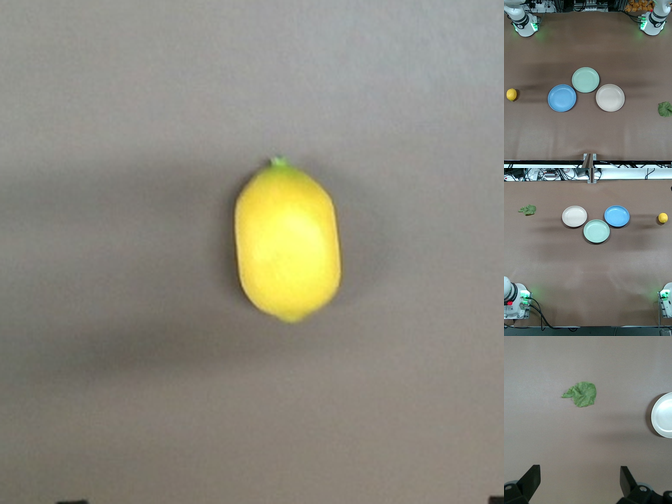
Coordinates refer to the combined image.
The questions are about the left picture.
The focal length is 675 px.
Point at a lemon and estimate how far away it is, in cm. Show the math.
Position in the image: (287, 242)
Opposite edges: (281, 158), (293, 323)
Size in the image = sqrt((293 - 281)^2 + (323 - 158)^2) = 165 px
Actual size: about 9.4 cm
Depth = focal length * actual size / size in the image = 675 * 9.4 / 165 = 38.5 cm
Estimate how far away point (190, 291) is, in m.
0.42
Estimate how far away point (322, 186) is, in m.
0.41
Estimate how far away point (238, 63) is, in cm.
38.9
